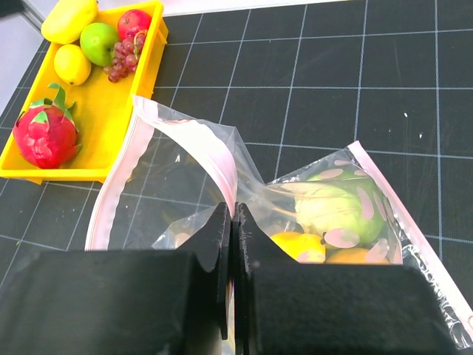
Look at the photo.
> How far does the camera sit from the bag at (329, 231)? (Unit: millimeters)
roughly 338mm
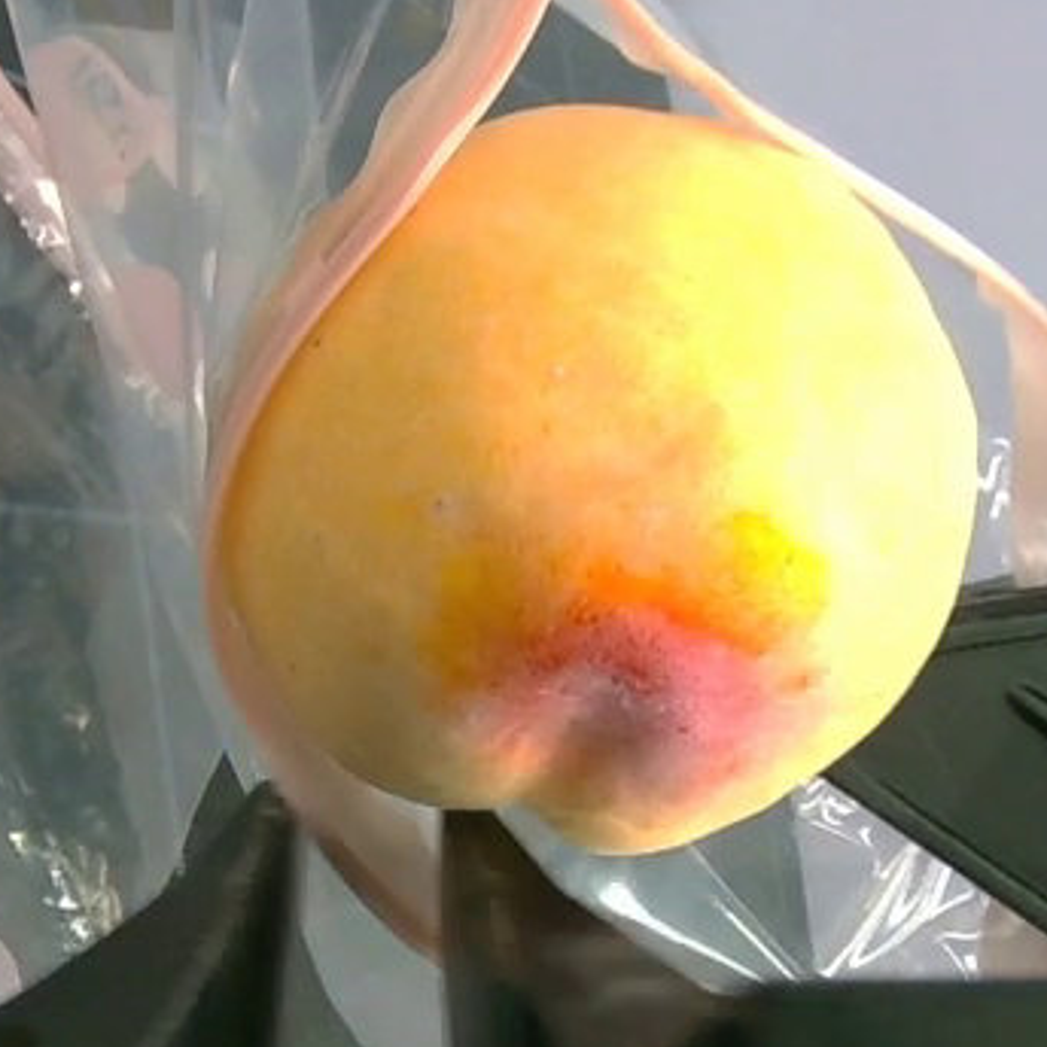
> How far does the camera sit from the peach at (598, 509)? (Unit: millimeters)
roughly 106mm
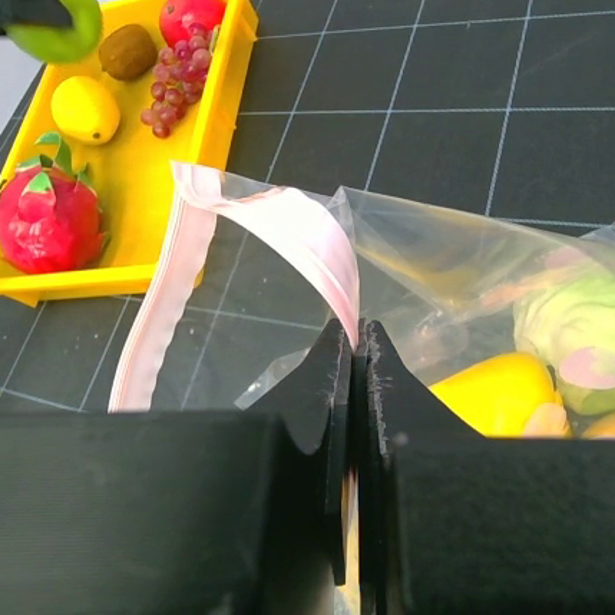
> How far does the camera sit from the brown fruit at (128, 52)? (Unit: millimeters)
roughly 639mm
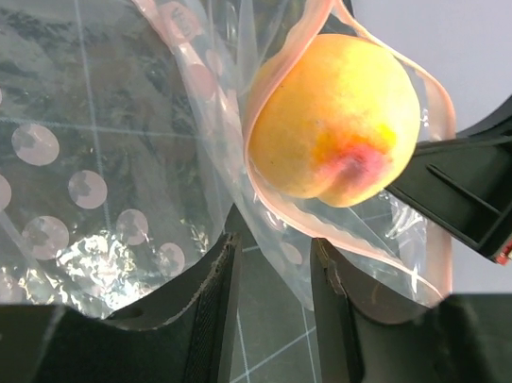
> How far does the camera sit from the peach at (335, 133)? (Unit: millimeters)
roughly 138mm
